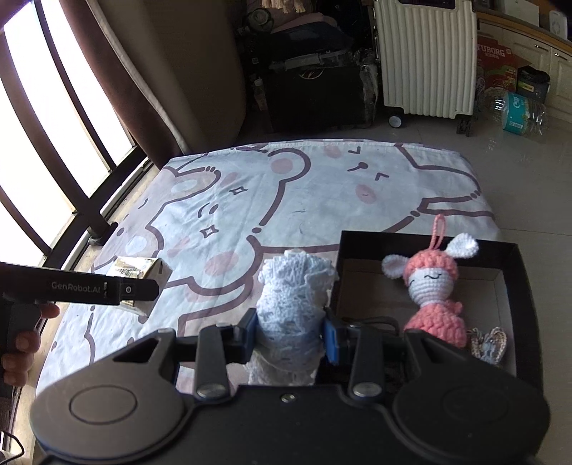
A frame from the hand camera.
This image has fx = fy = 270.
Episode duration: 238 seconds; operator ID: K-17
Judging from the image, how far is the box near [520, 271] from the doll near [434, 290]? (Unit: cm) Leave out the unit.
10.4
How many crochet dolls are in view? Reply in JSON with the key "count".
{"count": 1}
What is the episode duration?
238 seconds
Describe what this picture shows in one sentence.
A black gripper holds a crumpled white item over a table with a patterned cloth, next to an open black box with a pink crochet doll in it, while another black gripper at the left holds a small packet.
